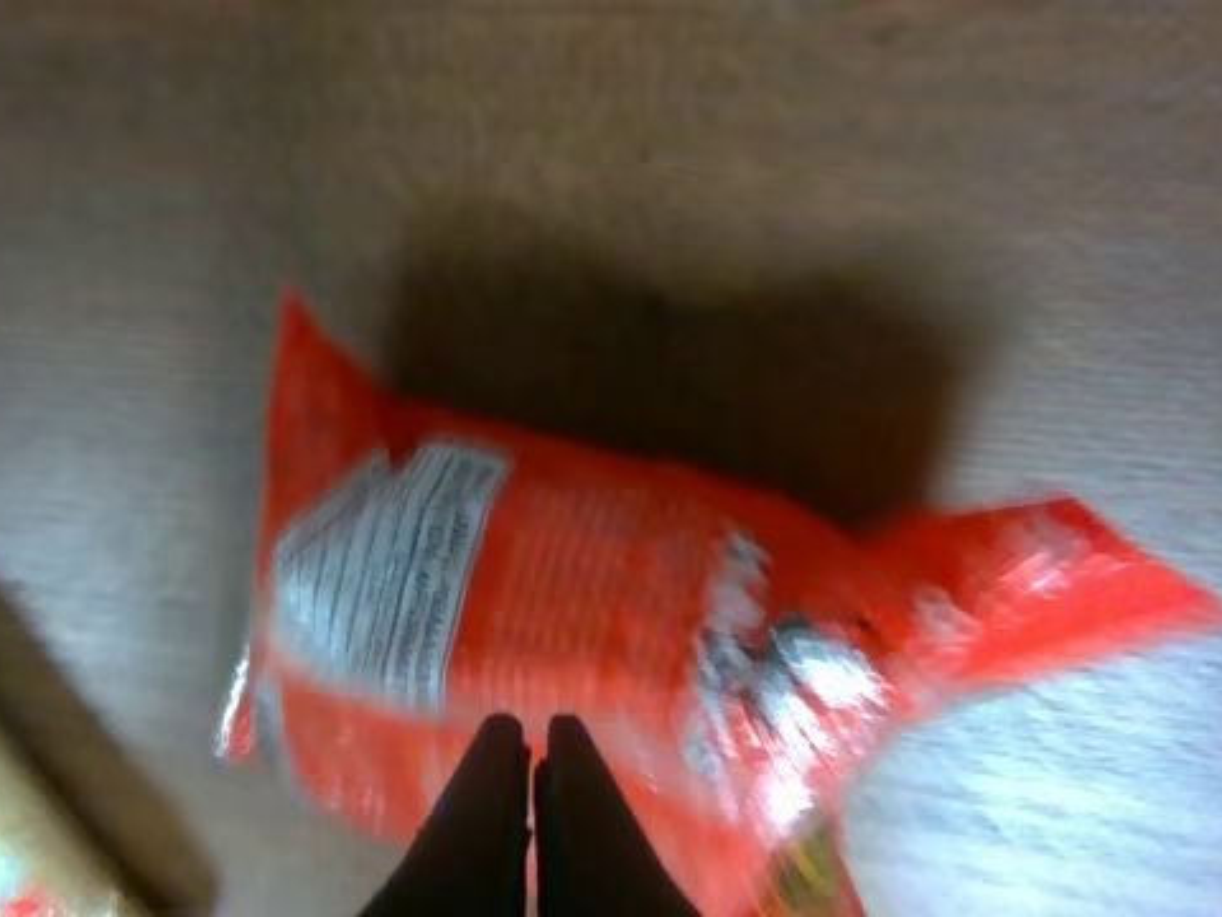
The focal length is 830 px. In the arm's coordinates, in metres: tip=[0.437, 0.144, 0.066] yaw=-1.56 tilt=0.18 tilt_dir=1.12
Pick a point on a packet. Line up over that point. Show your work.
Packet: at (515, 571)
Where the gripper would land: (552, 653)
Gap right in the picture: about -0.006 m
Gap up in the picture: about 0.009 m
Picture right, in the arm's axes = (cos(yaw), sin(yaw)) = (cos(-1.56), sin(-1.56)) = (0.011, -1.000)
Picture up, in the arm's axes = (-sin(yaw), cos(yaw)) = (1.000, 0.011)
Move = gap right * picture right + gap up * picture up = -0.006 * (0.011, -1.000) + 0.009 * (1.000, 0.011) = (0.009, 0.006) m
New position = tip + move = (0.437, 0.144) + (0.009, 0.006) = (0.446, 0.150) m
Length of the move = sqrt(0.009^2 + 0.006^2) = 0.011 m
Lined up already (within 0.02 m)? 0.011 < 0.02, so yes
